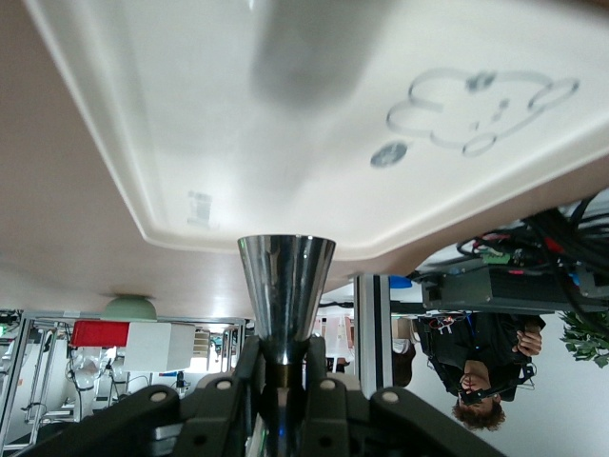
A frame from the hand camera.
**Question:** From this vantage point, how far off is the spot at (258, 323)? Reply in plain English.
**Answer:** I'd say 14.6 cm.

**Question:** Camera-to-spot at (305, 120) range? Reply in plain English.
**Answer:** Roughly 16.7 cm.

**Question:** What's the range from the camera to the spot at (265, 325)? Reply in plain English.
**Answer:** 14.2 cm, roughly.

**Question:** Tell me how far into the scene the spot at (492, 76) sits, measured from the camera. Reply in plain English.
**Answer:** Somewhere near 13.7 cm.

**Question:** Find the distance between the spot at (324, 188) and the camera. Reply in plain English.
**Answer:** 24.0 cm from the camera.

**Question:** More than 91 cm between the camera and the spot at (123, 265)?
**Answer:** No.

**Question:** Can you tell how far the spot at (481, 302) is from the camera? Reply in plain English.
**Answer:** 45.2 cm or so.

